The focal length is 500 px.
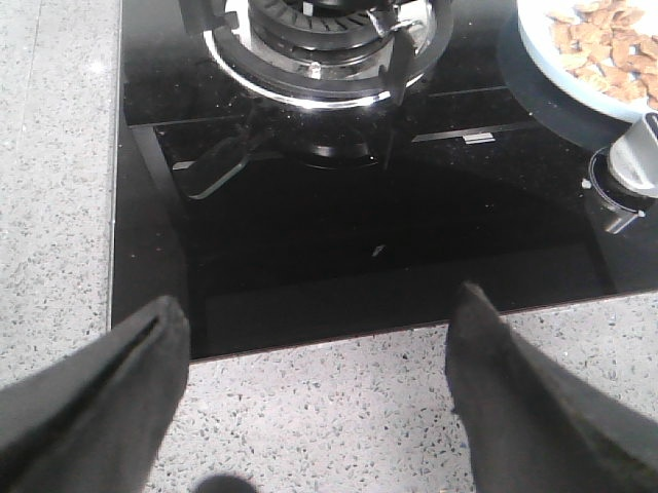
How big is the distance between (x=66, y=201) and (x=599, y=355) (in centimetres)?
31.0

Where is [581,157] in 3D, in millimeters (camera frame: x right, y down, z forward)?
(163, -43, 329)

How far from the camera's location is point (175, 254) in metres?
0.283

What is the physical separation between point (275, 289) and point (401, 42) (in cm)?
15.8

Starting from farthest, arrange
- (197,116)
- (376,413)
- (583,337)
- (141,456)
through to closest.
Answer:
(197,116) → (583,337) → (376,413) → (141,456)

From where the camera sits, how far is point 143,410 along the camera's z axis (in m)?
0.090

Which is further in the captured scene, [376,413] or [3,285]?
[3,285]

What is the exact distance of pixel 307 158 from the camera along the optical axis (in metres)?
0.319

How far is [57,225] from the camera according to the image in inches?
11.47

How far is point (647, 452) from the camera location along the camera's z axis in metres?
0.063

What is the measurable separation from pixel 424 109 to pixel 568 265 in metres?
0.136

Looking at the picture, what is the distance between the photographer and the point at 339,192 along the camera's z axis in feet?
1.009

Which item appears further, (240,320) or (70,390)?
(240,320)

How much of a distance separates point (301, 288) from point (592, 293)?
0.530 feet

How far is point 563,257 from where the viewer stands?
0.958 feet

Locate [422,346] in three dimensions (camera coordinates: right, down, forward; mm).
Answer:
(48, 64, 265)

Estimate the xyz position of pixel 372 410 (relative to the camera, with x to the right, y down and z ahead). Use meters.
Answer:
(0.021, 0.091, 0.248)

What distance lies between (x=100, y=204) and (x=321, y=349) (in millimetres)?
157

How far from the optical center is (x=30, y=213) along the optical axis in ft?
0.967

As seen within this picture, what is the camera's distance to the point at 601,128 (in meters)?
0.342

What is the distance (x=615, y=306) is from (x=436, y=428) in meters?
0.124

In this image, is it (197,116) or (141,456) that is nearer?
(141,456)

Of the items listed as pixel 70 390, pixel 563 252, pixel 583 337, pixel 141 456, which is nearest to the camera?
pixel 70 390
